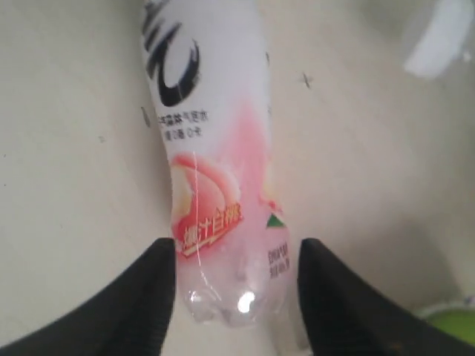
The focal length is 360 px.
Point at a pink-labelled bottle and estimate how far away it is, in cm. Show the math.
Location: (214, 186)
Opposite edges: (169, 166), (269, 153)
Apparent size = √((269 - 169)² + (166 - 153)²) = 101 px
Physical size ≈ 5.2 cm
Distance from the camera = focal length · physical size / apparent size = 360 · 5.2 / 101 = 18.5 cm
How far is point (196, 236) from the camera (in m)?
0.179
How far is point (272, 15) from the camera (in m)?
0.237
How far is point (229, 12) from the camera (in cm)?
17.5
